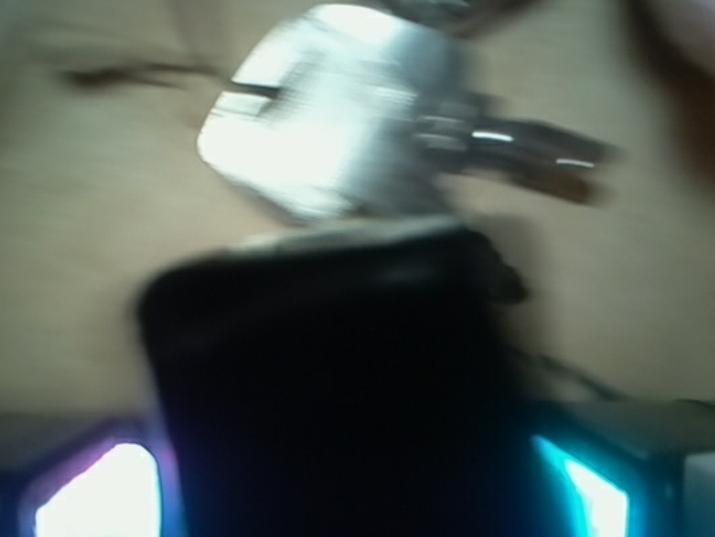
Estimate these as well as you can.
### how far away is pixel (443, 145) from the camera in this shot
67mm.

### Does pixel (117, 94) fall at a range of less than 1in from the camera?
No.

